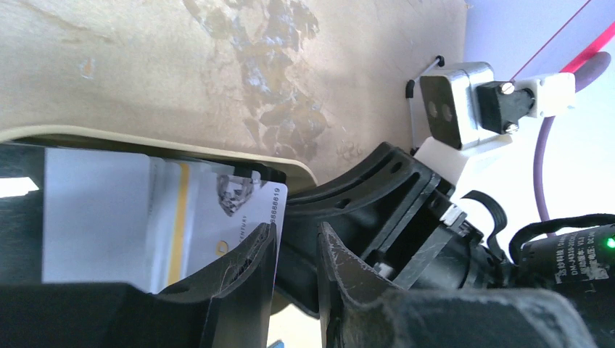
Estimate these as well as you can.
How far away from the viewer does the surface at (564, 96) sit? Reply in plain English.
Answer: Close to 14.9 cm.
How far is the surface at (217, 180) from the surface at (125, 38)? Reply in plain English.
Answer: About 8.5 cm, straight-line.
Find the depth of the surface at (217, 180). Reply in plain English.
Answer: Looks like 15.2 cm.
Can you estimate how far the surface at (125, 172) is from the surface at (564, 96)? Reply in plain English.
Answer: About 20.6 cm apart.
Less than 20 cm from the camera: is that where the surface at (17, 246) is?
Answer: yes
What's the range from the camera to the surface at (19, 225)? Reply in plain English.
Answer: About 11.0 cm.
